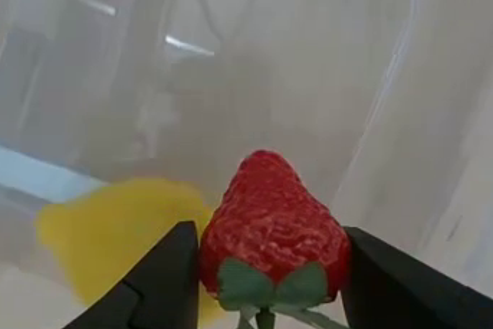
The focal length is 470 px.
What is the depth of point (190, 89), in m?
0.15
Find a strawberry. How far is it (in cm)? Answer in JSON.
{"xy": [275, 243], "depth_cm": 8.9}
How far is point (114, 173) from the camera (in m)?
0.16
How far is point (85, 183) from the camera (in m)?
0.16
